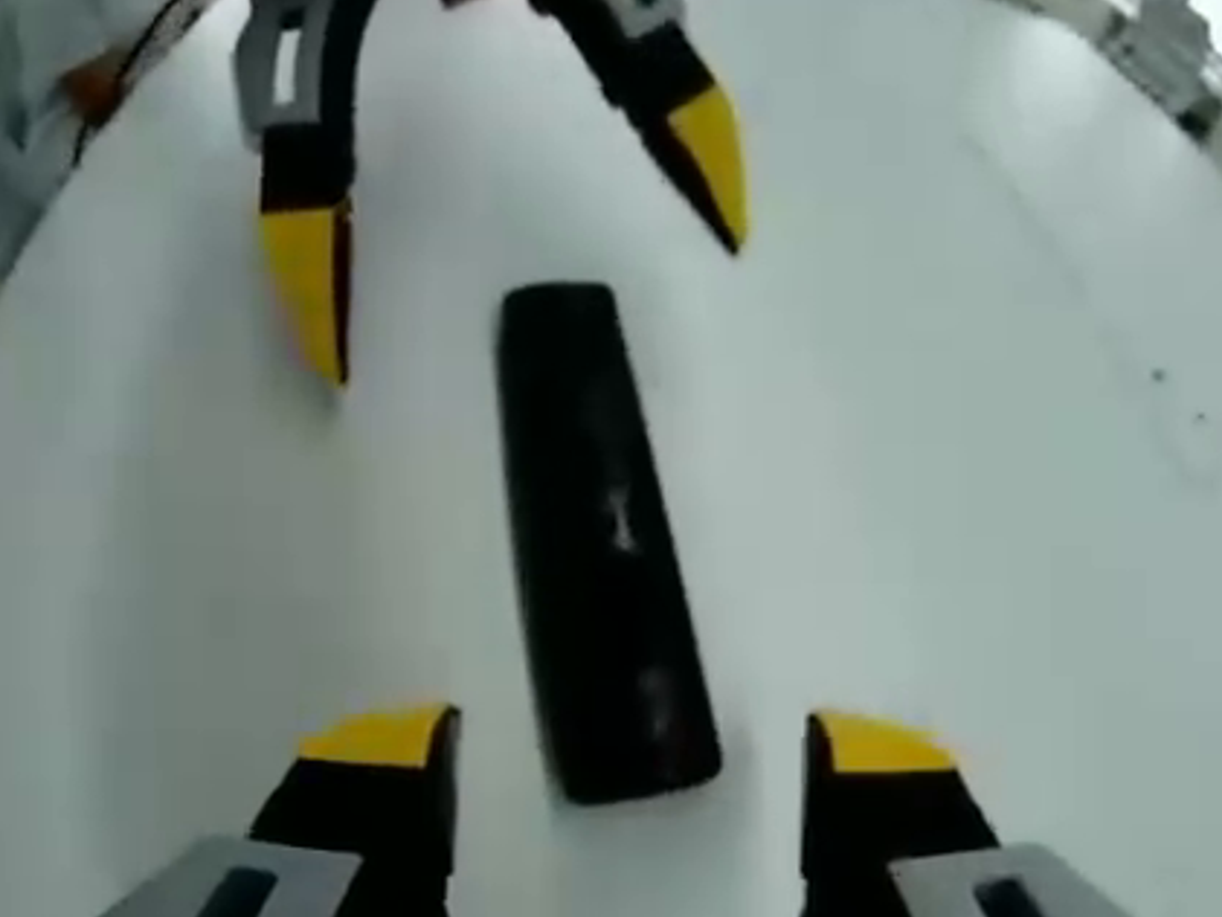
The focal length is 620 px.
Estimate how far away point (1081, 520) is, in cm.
18.2
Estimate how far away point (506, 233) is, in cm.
22.9
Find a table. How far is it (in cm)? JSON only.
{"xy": [1084, 425], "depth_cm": 20.7}
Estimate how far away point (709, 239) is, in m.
0.237
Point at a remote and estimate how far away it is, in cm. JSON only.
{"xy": [599, 535], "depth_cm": 15.5}
